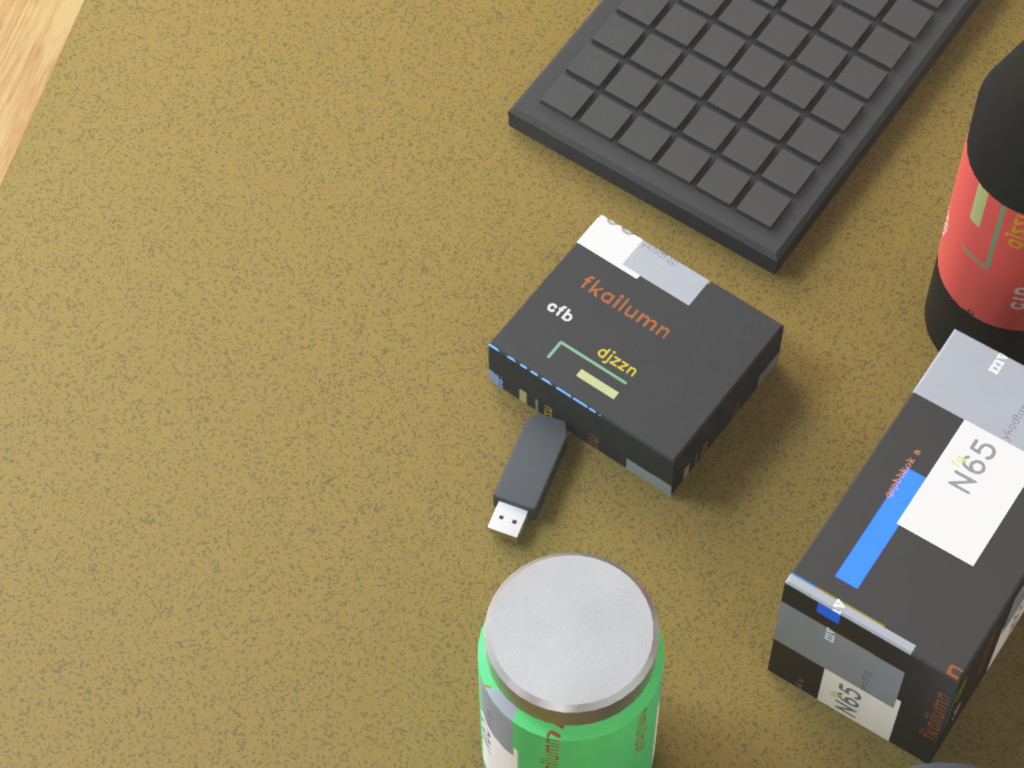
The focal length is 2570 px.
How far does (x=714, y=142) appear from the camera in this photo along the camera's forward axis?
1046 millimetres

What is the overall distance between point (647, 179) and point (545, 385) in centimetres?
11.1

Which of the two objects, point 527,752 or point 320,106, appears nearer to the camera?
point 527,752

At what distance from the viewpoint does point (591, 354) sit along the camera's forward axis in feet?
3.224

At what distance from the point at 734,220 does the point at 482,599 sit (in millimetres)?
189

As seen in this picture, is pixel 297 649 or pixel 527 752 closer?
pixel 527 752

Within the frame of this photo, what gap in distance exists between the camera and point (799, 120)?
1054mm

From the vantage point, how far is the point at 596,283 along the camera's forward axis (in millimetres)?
998

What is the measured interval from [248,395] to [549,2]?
0.227 meters

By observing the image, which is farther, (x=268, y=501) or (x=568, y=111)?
(x=568, y=111)

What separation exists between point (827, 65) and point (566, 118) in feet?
0.364

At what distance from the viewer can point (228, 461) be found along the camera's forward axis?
993mm

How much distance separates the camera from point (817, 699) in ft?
3.092

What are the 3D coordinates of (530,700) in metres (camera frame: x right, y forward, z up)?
(0.006, 0.829, -0.102)

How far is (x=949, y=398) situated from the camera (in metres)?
0.917

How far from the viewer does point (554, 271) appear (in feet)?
3.285

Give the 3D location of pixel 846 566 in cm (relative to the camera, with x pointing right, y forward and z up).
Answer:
(11.5, 88.5, -6.3)
